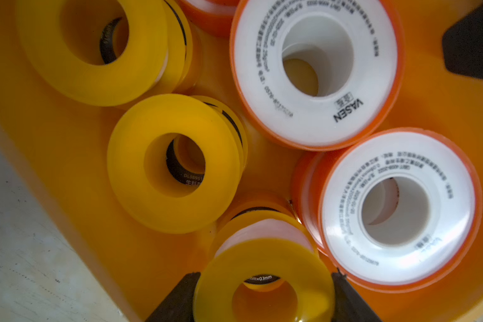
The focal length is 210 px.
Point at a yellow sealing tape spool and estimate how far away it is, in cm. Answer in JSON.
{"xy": [63, 14], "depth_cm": 8.4}
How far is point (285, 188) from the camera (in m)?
0.138
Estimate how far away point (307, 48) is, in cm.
10.4
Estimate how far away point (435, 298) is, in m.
0.098
